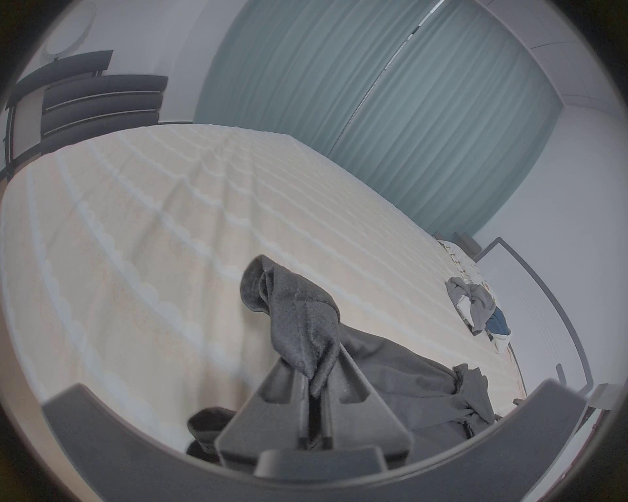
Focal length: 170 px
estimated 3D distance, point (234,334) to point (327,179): 64.4cm
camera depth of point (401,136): 115.4cm
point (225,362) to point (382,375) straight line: 17.8cm
